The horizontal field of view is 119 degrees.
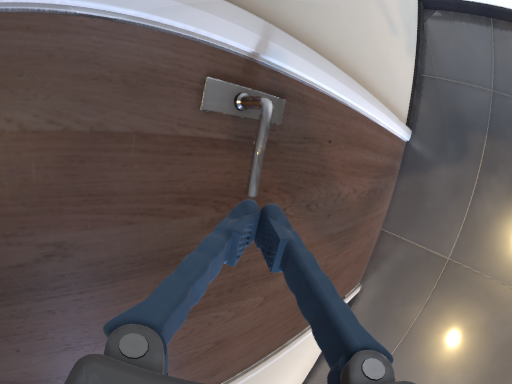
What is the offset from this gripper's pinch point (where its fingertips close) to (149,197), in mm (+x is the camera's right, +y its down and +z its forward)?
(-128, -14, 98)

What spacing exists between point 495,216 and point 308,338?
100.1 cm

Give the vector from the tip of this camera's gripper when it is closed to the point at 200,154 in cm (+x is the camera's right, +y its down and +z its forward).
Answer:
(-7.1, -6.8, 12.9)

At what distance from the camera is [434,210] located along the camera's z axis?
0.927m

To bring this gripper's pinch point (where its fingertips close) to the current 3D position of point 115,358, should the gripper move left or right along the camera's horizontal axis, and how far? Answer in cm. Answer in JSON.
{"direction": "left", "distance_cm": 4.0}

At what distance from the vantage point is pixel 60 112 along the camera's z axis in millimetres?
174

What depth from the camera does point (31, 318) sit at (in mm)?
188

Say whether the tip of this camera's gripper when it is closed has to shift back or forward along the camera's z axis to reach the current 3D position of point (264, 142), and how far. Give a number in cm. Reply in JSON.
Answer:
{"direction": "forward", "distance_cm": 10.7}

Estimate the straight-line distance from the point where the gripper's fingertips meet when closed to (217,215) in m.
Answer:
0.191

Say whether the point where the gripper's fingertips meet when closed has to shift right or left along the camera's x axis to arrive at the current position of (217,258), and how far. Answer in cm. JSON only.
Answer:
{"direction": "left", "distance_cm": 2.0}

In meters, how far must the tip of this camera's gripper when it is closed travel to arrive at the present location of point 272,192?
0.254

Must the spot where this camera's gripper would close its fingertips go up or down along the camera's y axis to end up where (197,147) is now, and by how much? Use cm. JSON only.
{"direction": "up", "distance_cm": 7.6}

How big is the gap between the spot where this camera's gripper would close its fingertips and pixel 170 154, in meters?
0.157

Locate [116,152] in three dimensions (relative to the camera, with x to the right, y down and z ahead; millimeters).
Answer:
(-148, -42, 229)

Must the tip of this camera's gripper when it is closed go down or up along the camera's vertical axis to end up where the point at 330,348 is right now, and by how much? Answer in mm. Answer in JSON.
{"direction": "down", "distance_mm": 44}

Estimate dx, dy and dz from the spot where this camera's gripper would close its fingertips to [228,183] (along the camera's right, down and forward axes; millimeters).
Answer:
(-41, -33, 177)

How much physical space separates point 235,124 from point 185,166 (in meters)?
0.090

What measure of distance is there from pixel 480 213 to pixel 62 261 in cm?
132.9

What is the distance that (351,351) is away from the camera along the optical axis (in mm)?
72

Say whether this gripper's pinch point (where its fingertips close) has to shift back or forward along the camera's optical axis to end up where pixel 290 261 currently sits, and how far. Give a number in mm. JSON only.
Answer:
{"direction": "back", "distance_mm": 47}
